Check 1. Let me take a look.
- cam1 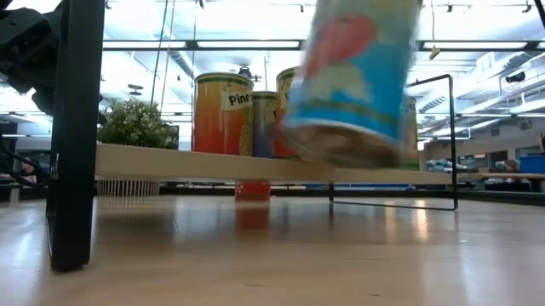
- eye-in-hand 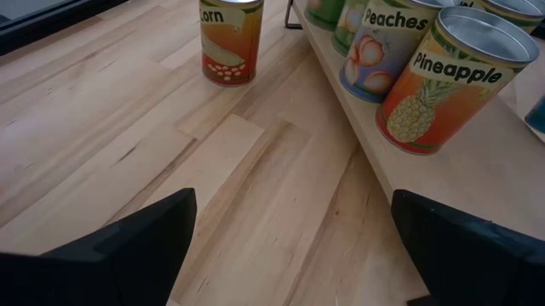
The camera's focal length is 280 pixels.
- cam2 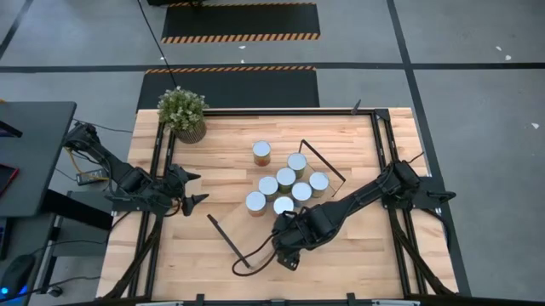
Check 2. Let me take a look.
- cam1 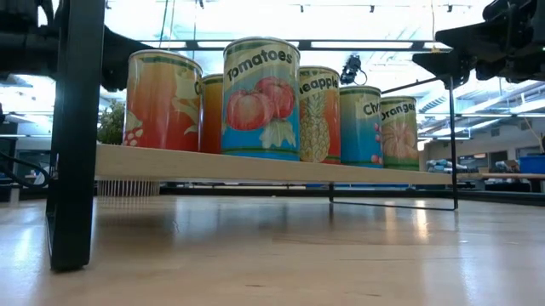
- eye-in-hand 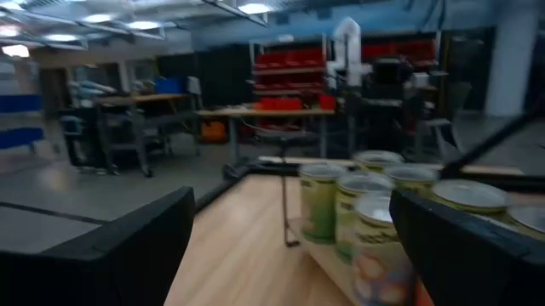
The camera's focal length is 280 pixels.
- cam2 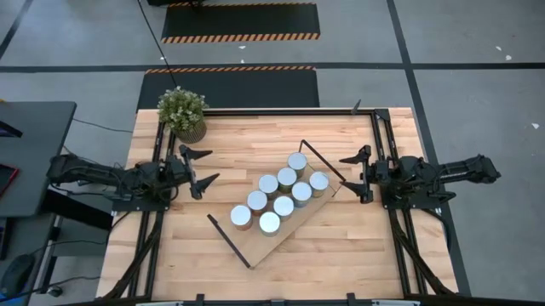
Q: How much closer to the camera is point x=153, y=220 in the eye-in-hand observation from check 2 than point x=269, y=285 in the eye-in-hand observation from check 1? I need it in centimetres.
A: 13.5
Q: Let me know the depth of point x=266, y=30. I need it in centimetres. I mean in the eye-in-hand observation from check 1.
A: 42.0
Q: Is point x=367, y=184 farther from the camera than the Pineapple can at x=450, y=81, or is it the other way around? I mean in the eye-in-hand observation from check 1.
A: point x=367, y=184
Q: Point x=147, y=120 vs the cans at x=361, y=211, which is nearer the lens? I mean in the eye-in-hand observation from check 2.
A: cans at x=361, y=211
